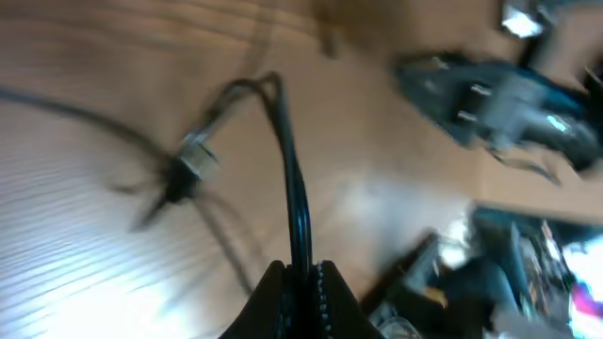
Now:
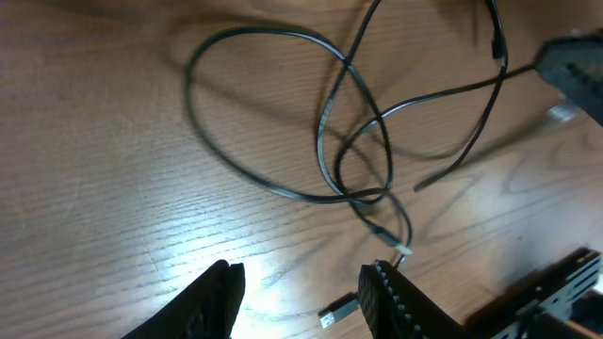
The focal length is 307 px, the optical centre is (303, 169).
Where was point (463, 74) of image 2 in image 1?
[323, 100]
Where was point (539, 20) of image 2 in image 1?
[375, 56]
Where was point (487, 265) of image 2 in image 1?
[361, 256]
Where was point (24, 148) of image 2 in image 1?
out of view
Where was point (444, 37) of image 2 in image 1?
[304, 69]
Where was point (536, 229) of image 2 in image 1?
[394, 220]
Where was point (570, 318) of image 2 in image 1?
[424, 286]
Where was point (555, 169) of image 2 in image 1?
[401, 170]
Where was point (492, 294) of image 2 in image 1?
[368, 280]
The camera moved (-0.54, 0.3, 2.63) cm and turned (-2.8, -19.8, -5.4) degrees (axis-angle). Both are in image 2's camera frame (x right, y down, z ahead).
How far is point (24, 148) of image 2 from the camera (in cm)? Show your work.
Same point in image 1: out of view, so can't triangulate
Depth by eye: about 16.7 cm
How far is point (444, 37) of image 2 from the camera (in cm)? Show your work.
Same point in image 1: (304, 69)
Lens distortion: small
Corrected for the turn = (304, 69) rotated by (2.8, 19.8, 5.4) degrees = (427, 50)
Disparity in x = 427 - 444 = -17 px
Pixels from centre = 427 - 303 = 124 px
Depth = (focal length * move right - pixels from centre * move ahead) / disparity = (307 * (-0.54) - 124 * 2.63) / (-17) = (-165.78 - 326.12) / (-17) = -491.9 / (-17) = 28.9 cm
